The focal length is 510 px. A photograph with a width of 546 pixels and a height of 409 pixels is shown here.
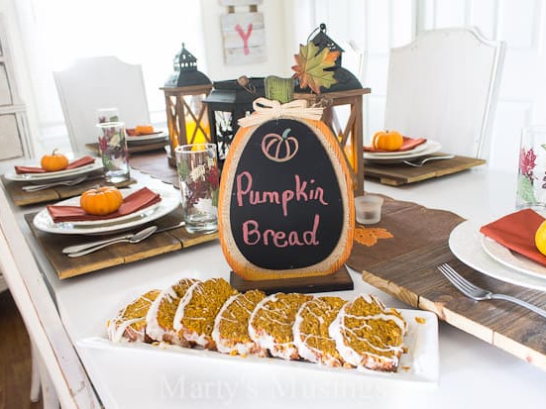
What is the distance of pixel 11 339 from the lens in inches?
92.4

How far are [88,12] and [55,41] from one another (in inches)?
11.2

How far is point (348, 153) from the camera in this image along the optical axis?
1181 mm

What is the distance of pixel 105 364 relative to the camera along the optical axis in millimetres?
615

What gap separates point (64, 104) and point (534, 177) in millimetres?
1999

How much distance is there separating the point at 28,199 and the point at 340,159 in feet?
3.08

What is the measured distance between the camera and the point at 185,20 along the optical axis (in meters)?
3.57

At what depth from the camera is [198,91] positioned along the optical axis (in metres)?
1.53

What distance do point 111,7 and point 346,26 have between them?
5.16ft

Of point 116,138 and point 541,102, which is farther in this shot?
point 541,102

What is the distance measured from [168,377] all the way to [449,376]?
0.32 metres

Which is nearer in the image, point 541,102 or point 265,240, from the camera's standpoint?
point 265,240

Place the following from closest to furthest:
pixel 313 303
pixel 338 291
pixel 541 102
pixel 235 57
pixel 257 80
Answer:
pixel 313 303 → pixel 338 291 → pixel 257 80 → pixel 541 102 → pixel 235 57

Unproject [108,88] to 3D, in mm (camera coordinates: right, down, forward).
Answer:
(-789, -556, 2425)

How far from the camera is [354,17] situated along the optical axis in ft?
11.2

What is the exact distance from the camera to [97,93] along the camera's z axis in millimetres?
2393

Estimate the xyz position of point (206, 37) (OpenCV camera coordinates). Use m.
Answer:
(-0.48, -1.21, 3.66)

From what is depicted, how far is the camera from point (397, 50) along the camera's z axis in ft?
6.55

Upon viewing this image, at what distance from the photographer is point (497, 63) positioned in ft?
5.37

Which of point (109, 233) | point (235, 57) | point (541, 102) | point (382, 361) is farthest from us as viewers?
point (235, 57)

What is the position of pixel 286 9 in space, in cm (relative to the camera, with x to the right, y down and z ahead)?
(11, -152, 394)

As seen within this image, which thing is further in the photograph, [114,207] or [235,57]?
[235,57]

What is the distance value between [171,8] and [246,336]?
3368 mm
